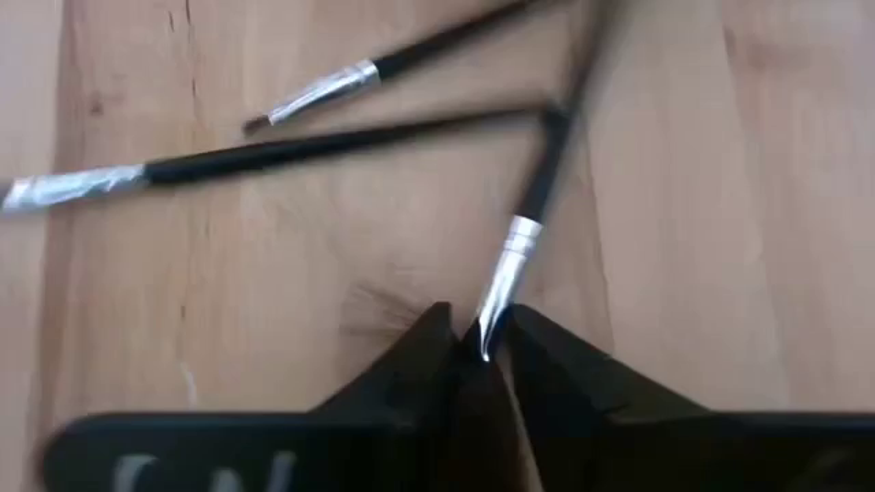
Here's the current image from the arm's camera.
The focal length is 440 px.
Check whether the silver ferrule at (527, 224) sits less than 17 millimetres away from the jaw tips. No.
